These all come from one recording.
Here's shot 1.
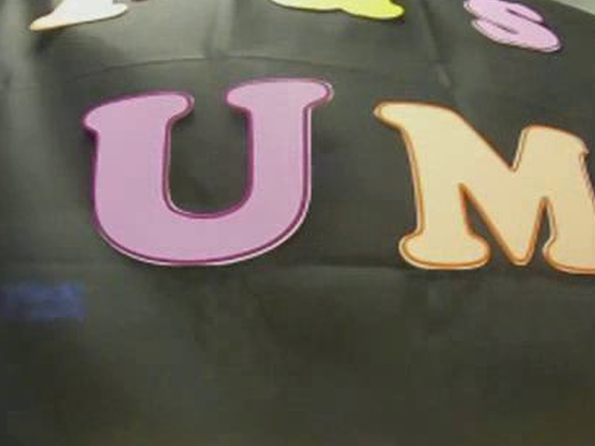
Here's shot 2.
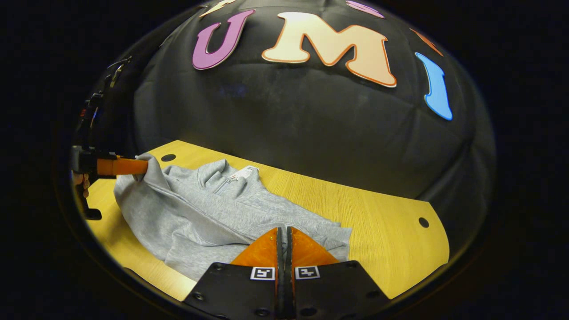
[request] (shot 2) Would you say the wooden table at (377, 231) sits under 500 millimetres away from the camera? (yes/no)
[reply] Yes.
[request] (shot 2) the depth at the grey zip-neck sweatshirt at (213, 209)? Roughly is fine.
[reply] Around 235 millimetres.
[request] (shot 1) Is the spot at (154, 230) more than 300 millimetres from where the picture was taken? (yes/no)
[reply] Yes.
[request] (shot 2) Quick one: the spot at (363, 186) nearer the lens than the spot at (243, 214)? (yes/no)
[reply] No.
